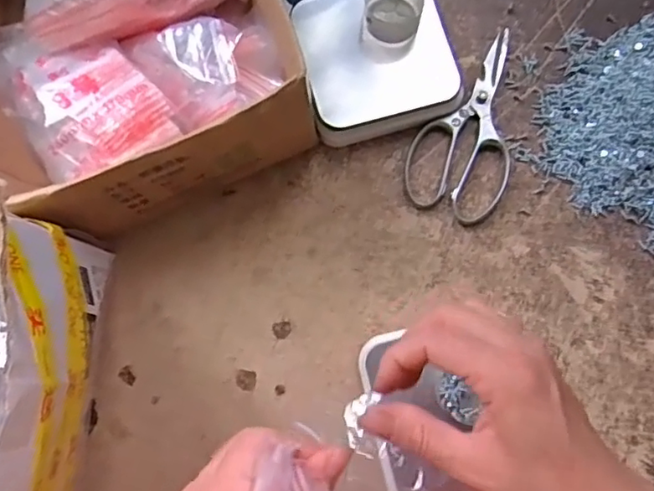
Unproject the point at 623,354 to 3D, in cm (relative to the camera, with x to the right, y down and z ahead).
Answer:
(27.3, 10.0, 53.2)

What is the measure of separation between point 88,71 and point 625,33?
526mm

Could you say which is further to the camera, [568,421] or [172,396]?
[172,396]

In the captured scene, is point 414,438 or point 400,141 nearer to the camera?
point 414,438

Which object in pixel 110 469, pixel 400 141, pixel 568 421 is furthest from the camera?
pixel 400 141

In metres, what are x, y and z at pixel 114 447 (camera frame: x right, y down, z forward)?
(-0.188, 0.179, 0.534)

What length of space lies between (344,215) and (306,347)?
0.425 ft

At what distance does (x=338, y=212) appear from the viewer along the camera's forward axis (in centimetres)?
57.0

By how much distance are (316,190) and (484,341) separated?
0.313 meters

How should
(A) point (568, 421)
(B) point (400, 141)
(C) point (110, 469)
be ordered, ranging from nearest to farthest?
(A) point (568, 421) < (C) point (110, 469) < (B) point (400, 141)

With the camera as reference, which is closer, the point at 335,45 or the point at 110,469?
the point at 110,469

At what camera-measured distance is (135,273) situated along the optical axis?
0.564 m

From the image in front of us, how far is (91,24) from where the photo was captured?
557 mm

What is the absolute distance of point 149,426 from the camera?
1.761 ft

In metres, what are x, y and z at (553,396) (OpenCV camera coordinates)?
(0.106, 0.071, 0.272)

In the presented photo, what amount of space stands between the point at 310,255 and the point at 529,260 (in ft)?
0.683

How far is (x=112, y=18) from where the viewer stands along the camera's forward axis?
1.809 ft

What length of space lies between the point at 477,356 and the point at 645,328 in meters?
0.335

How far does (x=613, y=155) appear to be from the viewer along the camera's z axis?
55.3 centimetres

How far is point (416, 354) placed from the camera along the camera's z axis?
0.295 m

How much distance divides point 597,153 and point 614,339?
177mm

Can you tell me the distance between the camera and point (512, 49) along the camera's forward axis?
0.600 metres

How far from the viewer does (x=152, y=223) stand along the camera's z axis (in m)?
0.568
